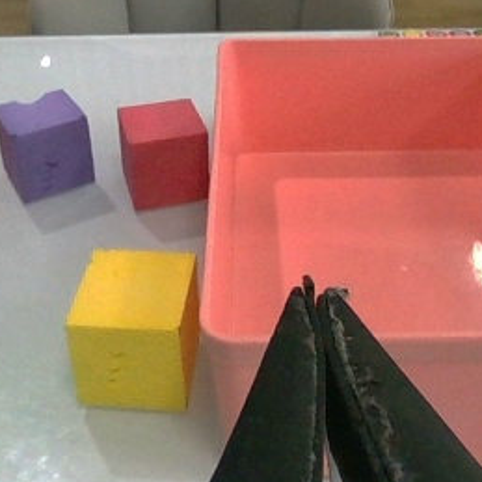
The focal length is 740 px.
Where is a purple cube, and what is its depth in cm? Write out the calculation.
Position in the image: (45, 146)
Opposite edges: (35, 101), (58, 192)
Apparent size = sqrt((58 - 35)^2 + (192 - 101)^2) = 94 px
Physical size ≈ 7.3 cm
Distance from the camera = focal length * physical size / apparent size = 740 * 7.3 / 94 = 57.5 cm
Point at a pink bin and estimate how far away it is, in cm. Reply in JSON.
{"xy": [434, 175], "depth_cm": 59.5}
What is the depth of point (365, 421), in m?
0.073
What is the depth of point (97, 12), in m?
1.013
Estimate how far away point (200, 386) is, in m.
0.417
